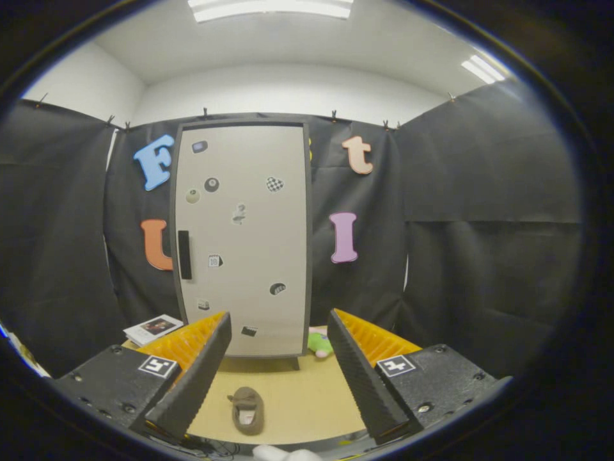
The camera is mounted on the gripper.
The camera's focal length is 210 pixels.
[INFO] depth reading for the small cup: Small cup not visible.
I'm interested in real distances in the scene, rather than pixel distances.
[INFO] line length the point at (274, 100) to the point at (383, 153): 82.5 cm.
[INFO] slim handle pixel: (184, 254)
